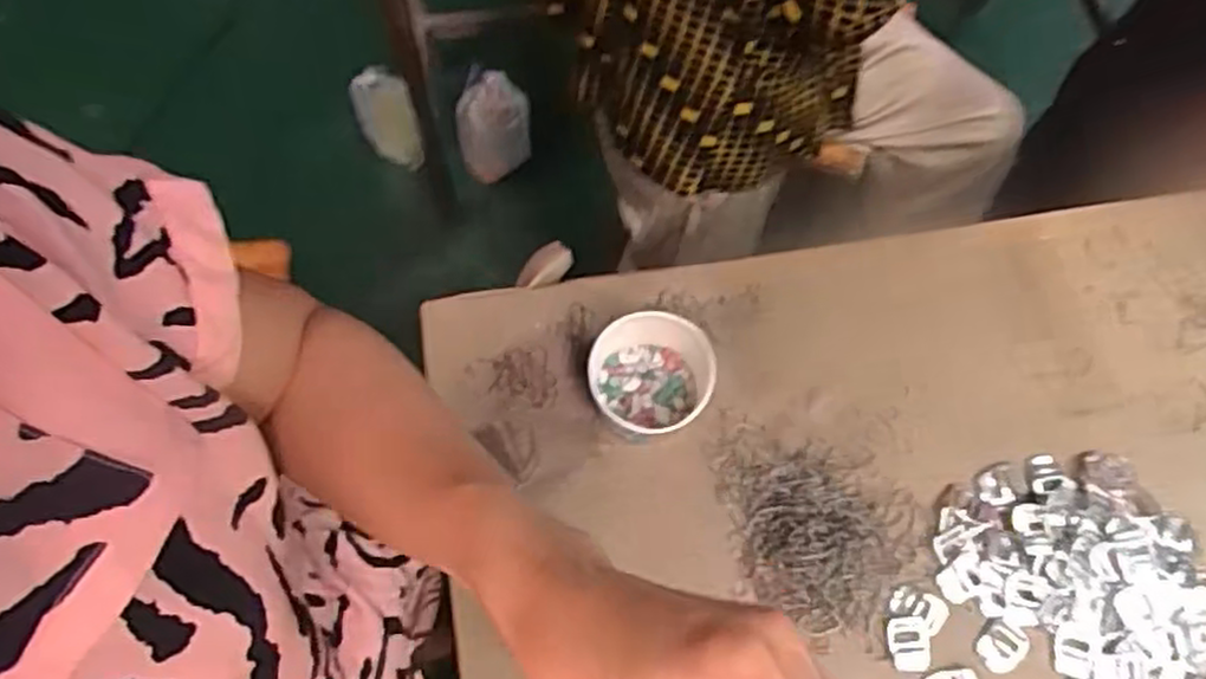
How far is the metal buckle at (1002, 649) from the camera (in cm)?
64.6
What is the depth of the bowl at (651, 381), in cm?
68.0
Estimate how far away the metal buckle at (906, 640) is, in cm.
64.0
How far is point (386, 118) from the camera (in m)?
1.547
